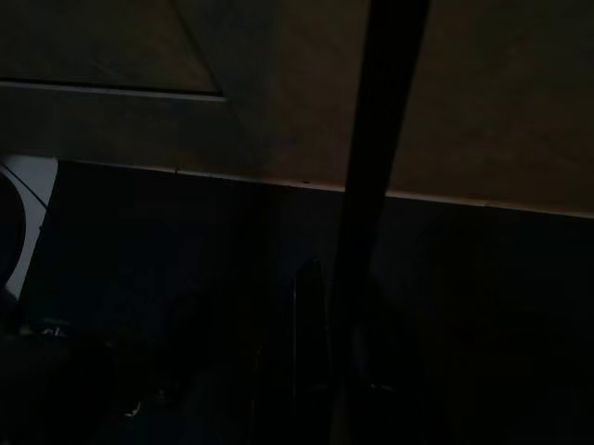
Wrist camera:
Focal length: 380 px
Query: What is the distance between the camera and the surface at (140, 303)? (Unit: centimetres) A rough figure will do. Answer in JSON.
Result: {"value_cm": 67}
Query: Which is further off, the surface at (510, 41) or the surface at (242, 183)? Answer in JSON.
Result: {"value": "surface at (242, 183)"}
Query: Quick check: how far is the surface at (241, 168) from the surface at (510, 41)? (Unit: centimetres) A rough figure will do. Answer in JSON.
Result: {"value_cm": 44}
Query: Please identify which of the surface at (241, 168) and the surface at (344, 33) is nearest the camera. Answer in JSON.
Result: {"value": "surface at (344, 33)"}
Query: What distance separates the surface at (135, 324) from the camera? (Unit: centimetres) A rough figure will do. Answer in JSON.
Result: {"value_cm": 66}
